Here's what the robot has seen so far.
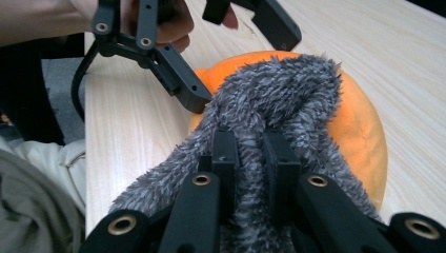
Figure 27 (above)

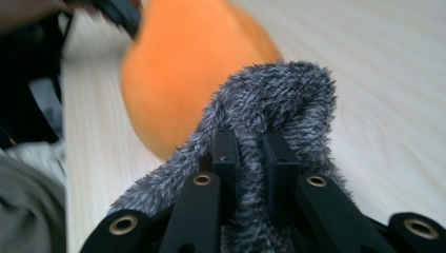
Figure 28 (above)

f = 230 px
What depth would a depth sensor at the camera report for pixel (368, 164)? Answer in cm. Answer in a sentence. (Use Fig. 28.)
The distance from the camera to pixel (368, 164) is 17.0 cm.
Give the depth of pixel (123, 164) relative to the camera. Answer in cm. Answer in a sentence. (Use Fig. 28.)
Relative to the camera, pixel (123, 164) sits at a depth of 20.2 cm.
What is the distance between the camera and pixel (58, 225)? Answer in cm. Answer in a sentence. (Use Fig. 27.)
From where the picture was taken, pixel (58, 225) is about 25.6 cm away.
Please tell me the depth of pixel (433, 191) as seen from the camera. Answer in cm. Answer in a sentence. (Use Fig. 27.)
Pixel (433, 191) has a depth from the camera of 20.1 cm.
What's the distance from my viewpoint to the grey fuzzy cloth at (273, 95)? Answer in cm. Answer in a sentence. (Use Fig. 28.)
The grey fuzzy cloth at (273, 95) has a depth from the camera of 8.2 cm.
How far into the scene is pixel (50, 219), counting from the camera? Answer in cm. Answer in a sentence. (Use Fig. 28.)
In camera coordinates, pixel (50, 219) has a depth of 25.9 cm.
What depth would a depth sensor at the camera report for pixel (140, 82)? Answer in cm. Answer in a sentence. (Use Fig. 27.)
The depth at pixel (140, 82) is 29.9 cm.
